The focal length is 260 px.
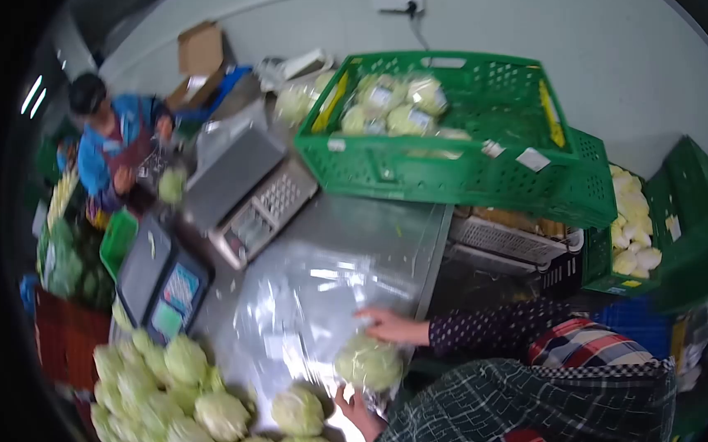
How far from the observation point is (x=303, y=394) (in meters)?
0.436

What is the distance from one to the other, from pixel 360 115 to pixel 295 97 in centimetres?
28.7

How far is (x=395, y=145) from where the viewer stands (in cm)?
50.7

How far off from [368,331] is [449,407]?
269mm

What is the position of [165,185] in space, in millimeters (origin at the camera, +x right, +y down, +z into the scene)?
(-710, -119, 747)

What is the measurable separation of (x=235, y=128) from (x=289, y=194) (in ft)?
1.690

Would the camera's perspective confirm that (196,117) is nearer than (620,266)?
No

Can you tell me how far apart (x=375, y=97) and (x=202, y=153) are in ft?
2.456

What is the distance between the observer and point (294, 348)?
539mm

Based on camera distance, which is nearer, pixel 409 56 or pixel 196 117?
pixel 409 56

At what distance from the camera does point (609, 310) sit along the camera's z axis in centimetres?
93.9

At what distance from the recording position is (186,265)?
0.628 m

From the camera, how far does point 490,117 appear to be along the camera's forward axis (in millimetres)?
695

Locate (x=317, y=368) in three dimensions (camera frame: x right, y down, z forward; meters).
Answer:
(-0.095, 0.342, 0.514)

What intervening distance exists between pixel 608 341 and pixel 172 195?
112.6 centimetres

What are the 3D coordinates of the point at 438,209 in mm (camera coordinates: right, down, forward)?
(222, -29, 644)

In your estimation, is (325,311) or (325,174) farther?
(325,174)

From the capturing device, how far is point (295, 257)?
654 mm

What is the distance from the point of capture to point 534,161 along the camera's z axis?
1.209 feet

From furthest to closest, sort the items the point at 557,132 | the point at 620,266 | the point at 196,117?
the point at 196,117, the point at 620,266, the point at 557,132

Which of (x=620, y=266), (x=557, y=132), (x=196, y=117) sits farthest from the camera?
(x=196, y=117)

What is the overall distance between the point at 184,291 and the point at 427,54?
3.252ft

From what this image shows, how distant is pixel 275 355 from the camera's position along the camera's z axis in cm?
54.3
